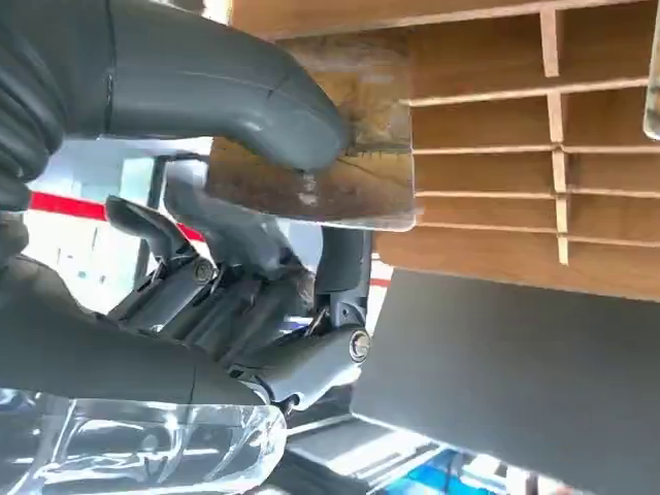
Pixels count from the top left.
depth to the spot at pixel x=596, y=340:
23.8 cm
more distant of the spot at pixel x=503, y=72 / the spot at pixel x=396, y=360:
the spot at pixel x=396, y=360
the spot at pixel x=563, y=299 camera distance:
25.4 cm
